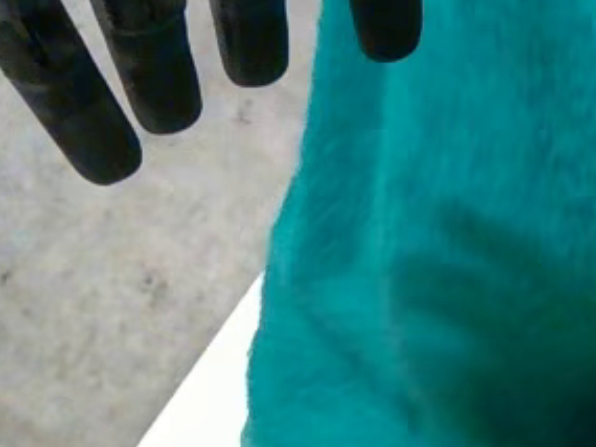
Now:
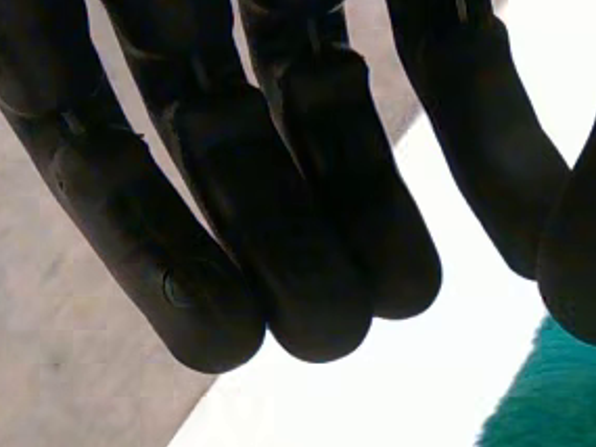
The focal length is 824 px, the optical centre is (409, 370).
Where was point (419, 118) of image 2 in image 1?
[164, 412]
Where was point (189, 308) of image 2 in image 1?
moved
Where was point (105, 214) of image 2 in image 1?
moved
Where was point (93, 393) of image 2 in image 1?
out of view
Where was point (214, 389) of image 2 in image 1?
out of view
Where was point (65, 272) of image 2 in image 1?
out of view
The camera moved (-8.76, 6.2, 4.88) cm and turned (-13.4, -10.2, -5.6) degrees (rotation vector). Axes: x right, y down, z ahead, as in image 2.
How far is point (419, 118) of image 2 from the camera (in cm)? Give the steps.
Same point in image 1: (164, 412)
Lens distortion: small
With the camera's turn undone = (164, 412) rotated by (13.4, 10.2, 5.6) degrees = (321, 203)
Disparity in x = 321 - 419 = -98 px
Pixels from centre = 321 - 409 = -88 px
Depth = (focal length · move right - pixels from centre · move ahead) / disparity = (824 · (-8.76) - (-88) · 4.88) / (-98) = (-7218.24 - (-429.44)) / (-98) = -6788.8 / (-98) = 69.3 cm
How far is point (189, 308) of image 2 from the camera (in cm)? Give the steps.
Same point in image 1: it moved, so can't triangulate
Depth by eye ≈ 12.0 cm
